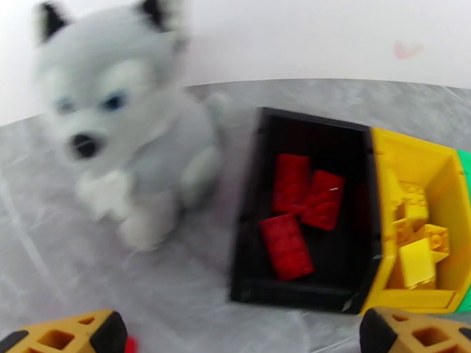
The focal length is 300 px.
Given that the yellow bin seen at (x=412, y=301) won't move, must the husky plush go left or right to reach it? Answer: right
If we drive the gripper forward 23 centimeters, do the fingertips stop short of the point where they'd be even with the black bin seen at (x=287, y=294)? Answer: no
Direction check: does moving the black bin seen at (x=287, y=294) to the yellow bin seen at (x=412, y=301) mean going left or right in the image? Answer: right
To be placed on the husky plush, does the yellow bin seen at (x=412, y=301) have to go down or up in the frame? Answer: up
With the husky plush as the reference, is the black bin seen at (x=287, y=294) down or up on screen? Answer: down
